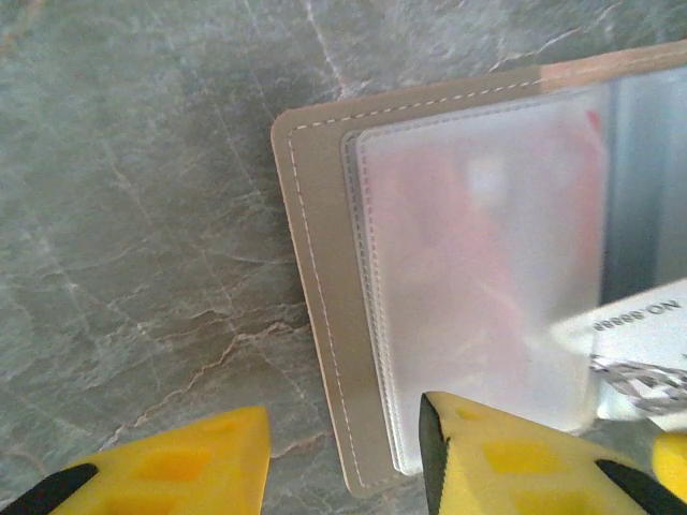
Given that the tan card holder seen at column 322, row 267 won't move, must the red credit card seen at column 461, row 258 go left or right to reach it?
Left.
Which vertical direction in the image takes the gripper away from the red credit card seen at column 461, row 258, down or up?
Down.
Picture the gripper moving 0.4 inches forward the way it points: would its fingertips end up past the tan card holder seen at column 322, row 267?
No.
